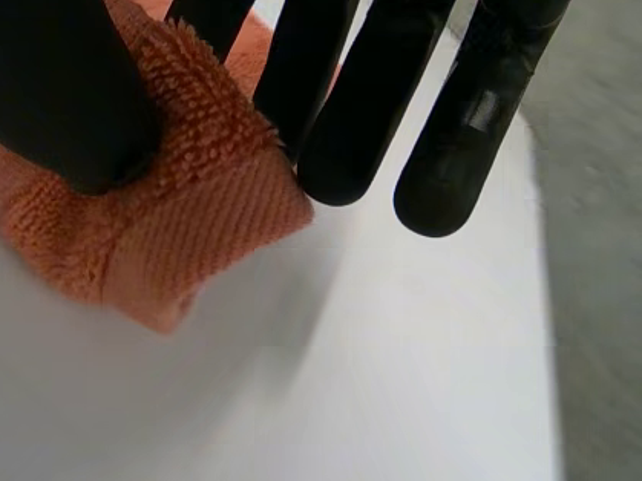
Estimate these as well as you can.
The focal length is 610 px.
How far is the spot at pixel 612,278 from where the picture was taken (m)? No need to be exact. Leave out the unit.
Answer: 0.66
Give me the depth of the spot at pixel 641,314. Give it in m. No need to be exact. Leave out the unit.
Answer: 0.68
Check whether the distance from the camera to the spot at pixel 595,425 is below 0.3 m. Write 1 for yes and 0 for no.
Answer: 0
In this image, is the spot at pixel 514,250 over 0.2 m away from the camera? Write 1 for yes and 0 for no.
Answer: 1
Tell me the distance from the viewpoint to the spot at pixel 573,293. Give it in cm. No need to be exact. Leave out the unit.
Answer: 69
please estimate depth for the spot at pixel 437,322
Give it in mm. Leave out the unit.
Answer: 230
